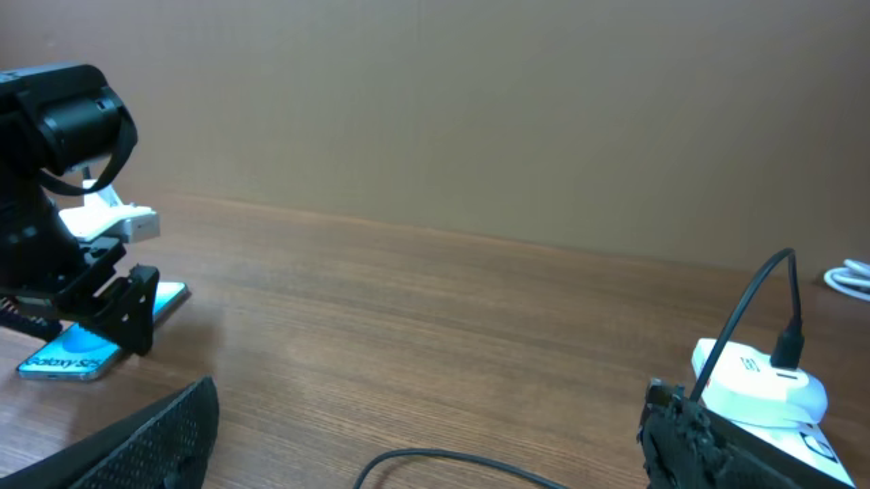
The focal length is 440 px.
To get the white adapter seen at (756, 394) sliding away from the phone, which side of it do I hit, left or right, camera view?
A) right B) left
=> B
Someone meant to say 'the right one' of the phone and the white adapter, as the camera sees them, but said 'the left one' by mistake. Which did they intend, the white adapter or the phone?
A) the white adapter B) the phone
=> A
